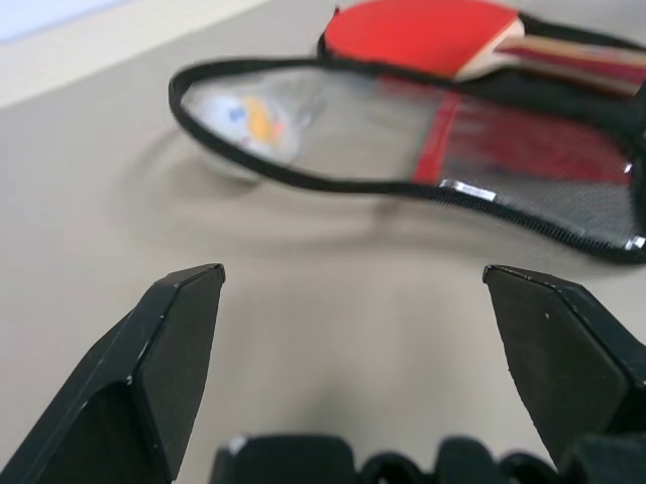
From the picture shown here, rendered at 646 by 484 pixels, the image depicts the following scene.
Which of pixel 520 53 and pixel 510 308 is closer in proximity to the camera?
pixel 510 308

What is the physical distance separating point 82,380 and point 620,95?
311mm

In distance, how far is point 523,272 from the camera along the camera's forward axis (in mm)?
91

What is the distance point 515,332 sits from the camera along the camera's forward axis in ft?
0.290

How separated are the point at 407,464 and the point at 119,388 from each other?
0.043m

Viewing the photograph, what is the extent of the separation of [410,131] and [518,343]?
0.172 metres

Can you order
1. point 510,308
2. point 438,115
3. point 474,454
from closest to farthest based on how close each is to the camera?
point 474,454 < point 510,308 < point 438,115

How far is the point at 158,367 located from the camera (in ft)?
0.211

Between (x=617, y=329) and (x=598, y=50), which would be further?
(x=598, y=50)

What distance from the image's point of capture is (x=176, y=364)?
7.0 cm

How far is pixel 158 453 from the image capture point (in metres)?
0.064

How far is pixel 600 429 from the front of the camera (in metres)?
0.063

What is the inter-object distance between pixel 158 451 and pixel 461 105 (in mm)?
232

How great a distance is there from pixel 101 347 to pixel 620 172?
0.746 ft

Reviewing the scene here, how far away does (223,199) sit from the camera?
7.76 inches

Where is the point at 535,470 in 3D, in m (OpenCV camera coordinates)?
(0.030, 0.031, 0.055)

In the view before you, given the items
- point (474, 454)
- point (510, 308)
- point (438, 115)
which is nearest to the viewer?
point (474, 454)

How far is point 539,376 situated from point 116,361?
0.250ft

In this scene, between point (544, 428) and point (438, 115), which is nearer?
point (544, 428)

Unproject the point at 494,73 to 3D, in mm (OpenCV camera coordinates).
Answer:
(119, -121, 271)

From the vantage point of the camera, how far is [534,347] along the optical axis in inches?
3.14

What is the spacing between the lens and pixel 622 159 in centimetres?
19.7

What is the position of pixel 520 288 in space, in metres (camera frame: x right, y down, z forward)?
(0.044, 0.009, 0.087)
